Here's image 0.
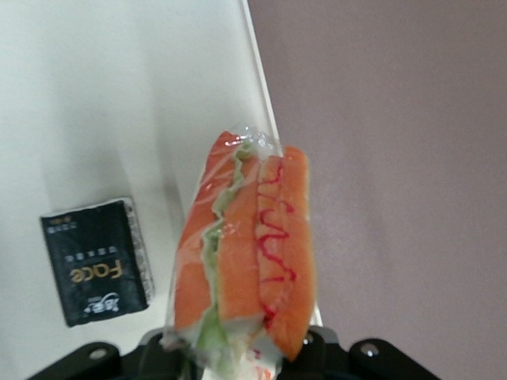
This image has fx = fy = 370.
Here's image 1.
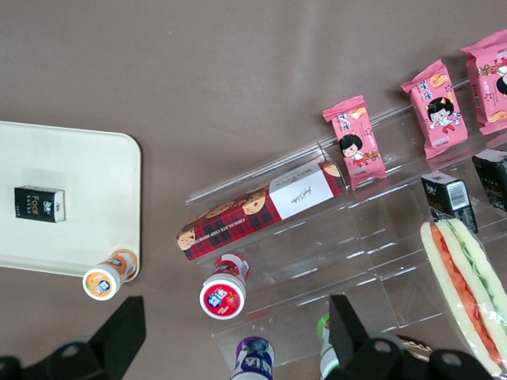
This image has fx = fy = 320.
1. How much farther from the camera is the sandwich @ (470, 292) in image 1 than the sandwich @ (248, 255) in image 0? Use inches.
7.7
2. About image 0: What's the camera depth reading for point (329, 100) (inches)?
10.3
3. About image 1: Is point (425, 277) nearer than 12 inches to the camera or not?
No
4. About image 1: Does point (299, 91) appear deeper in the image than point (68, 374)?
Yes
